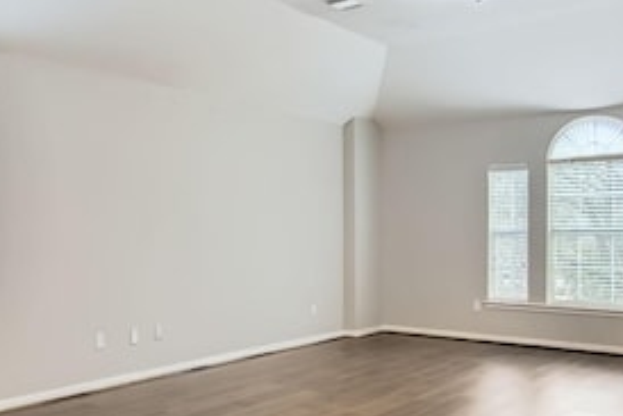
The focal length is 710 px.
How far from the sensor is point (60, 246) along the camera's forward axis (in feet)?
16.1

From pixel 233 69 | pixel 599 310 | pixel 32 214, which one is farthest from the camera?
pixel 599 310

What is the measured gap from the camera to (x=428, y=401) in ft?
16.8

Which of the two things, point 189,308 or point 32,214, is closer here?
point 32,214

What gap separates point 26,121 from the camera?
4.70m

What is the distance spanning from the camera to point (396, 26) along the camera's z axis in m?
6.15

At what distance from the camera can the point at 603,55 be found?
647 centimetres

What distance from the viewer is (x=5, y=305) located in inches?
179

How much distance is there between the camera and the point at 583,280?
755cm

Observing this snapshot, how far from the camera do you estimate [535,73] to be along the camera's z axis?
6892 mm

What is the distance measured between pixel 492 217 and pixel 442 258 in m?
0.70

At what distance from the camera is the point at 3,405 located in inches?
176

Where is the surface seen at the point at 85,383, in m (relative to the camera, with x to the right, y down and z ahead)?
(-1.68, 1.30, 5.05)

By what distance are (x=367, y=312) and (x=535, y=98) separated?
2.88m

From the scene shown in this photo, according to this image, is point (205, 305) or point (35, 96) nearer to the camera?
point (35, 96)

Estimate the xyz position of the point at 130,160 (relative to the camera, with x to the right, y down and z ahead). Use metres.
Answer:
(-1.44, -0.38, 5.47)

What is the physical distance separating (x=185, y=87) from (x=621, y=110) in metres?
4.21

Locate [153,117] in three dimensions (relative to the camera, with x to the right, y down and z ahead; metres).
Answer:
(-1.30, -0.74, 5.69)

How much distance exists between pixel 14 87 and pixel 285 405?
287cm

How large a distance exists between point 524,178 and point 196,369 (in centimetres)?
405

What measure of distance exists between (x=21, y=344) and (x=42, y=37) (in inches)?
82.3

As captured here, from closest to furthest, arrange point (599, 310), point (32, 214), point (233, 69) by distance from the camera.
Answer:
point (32, 214), point (233, 69), point (599, 310)

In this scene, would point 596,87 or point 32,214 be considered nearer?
point 32,214
